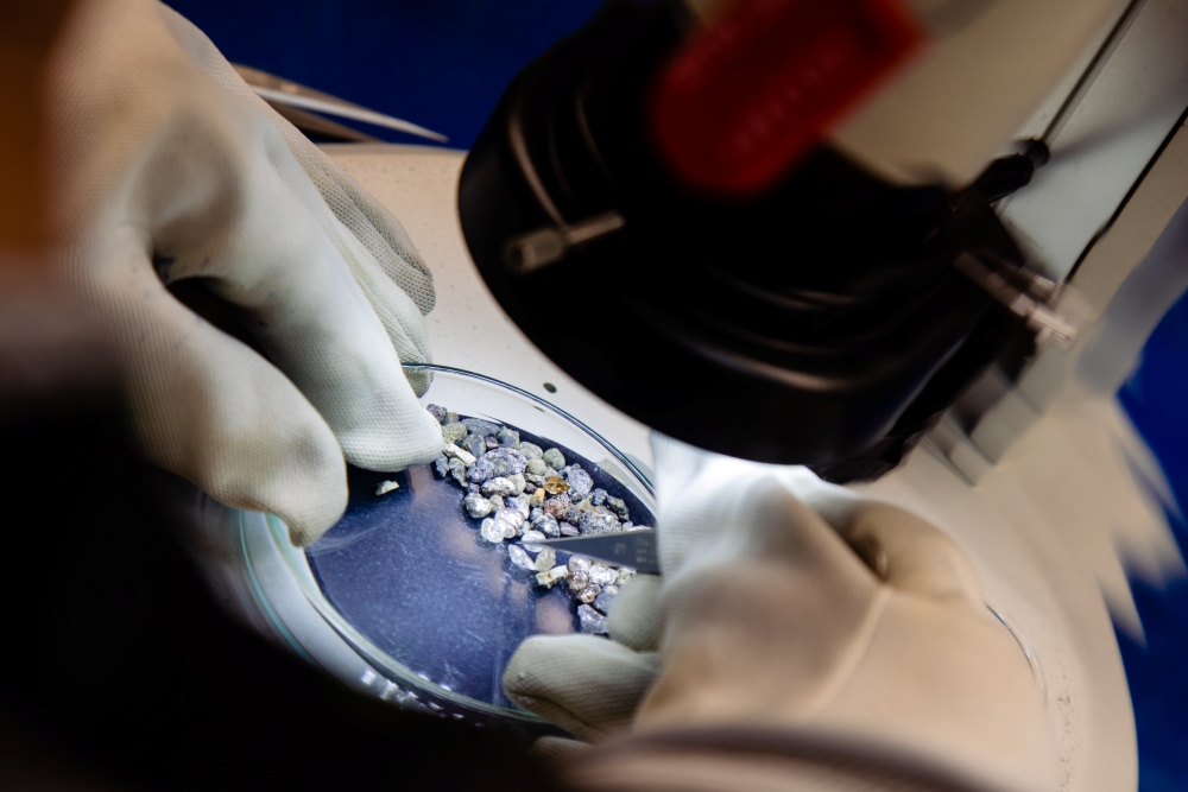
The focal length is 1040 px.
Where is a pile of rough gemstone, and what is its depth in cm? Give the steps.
Location: (534, 508)
Edge pixels: (431, 404), (617, 594)
Apparent span = sqrt((617 - 431)^2 + (594 - 404)^2) = 266 px
Actual span ≈ 6.1 cm
Distance from the camera = focal length * actual span / apparent span = 1040 * 6.1 / 266 = 23.8 cm
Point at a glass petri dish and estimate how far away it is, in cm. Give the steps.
Location: (430, 569)
Edge pixels: (313, 661), (594, 430)
Apparent span = sqrt((594 - 313)^2 + (661 - 430)^2) = 364 px
Actual span ≈ 7.6 cm
Distance from the camera = focal length * actual span / apparent span = 1040 * 7.6 / 364 = 21.7 cm
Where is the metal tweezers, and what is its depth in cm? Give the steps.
Location: (324, 106)
Edge pixels: (239, 75), (446, 141)
Apparent span = sqrt((446 - 239)^2 + (141 - 75)^2) = 217 px
Actual span ≈ 7.3 cm
Distance from the camera = focal length * actual span / apparent span = 1040 * 7.3 / 217 = 35.0 cm
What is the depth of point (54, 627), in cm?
12.1
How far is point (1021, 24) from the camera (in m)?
0.122
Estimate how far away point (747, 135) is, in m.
0.115
